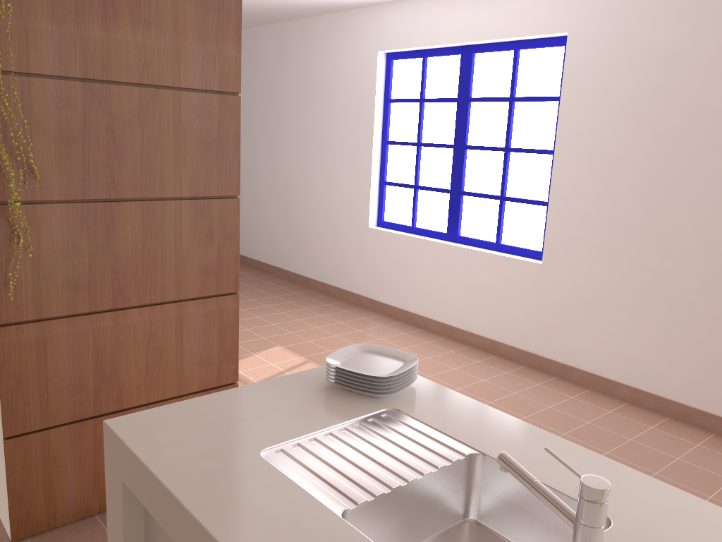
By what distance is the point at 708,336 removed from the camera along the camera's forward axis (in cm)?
335

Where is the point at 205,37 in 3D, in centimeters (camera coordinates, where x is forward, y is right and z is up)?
(231, -57, 86)

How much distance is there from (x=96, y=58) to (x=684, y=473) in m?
3.03

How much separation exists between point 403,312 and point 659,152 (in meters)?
2.33

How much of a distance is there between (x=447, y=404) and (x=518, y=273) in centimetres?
277

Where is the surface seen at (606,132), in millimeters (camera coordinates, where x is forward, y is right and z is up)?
(3668, 1437, 813)

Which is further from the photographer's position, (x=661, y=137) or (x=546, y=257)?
(x=546, y=257)

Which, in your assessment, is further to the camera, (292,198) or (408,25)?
(292,198)

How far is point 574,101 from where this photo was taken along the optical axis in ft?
12.5

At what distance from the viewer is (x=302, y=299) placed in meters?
5.65

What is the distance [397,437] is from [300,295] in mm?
4410

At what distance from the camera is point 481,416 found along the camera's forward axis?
156 cm

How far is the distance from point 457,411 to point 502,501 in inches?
10.8

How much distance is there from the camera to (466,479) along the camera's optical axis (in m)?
1.39

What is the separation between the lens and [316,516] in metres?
1.11

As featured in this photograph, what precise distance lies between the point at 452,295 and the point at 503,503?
134 inches

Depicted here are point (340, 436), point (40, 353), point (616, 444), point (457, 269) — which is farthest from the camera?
point (457, 269)

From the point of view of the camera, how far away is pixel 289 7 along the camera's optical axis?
5281 millimetres

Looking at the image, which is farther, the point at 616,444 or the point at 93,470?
the point at 616,444

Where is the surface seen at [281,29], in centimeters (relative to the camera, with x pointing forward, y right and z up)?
(602, -76, 232)

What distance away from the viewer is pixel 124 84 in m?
2.17

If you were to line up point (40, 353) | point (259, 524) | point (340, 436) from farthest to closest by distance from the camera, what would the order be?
point (40, 353) > point (340, 436) > point (259, 524)

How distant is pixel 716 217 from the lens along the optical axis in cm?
326
